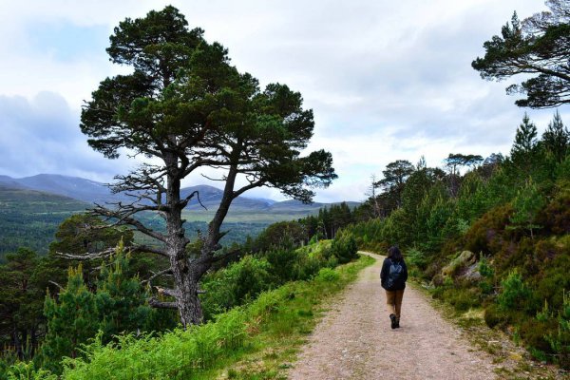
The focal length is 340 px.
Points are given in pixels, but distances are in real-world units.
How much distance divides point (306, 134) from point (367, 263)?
64.3 feet

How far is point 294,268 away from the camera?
18.9 metres

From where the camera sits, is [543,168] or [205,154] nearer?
[205,154]

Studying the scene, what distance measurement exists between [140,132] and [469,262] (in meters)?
14.3

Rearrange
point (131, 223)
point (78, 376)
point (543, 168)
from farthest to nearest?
point (543, 168)
point (131, 223)
point (78, 376)

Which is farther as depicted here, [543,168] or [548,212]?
[543,168]

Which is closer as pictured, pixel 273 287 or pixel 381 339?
pixel 381 339

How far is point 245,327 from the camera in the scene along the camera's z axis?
8461 millimetres

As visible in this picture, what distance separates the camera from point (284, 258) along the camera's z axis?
1892 cm

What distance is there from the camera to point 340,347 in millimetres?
7461

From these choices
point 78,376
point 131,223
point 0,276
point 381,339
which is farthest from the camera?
point 0,276

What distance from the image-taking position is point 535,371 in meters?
5.85

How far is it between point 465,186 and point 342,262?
13476 millimetres

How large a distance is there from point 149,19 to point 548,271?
17123 mm

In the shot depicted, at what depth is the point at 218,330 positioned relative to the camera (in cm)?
771

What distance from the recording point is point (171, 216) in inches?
572

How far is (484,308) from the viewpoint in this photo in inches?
398

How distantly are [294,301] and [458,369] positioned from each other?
7221mm

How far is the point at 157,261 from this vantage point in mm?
45531

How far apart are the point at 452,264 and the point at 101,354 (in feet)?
46.8

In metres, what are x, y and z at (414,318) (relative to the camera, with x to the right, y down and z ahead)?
(3.83, 3.80, 10.09)

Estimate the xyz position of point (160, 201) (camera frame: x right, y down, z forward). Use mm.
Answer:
(-5222, 496, 14266)

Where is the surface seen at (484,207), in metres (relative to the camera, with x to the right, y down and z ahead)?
(11.24, 0.99, 19.28)
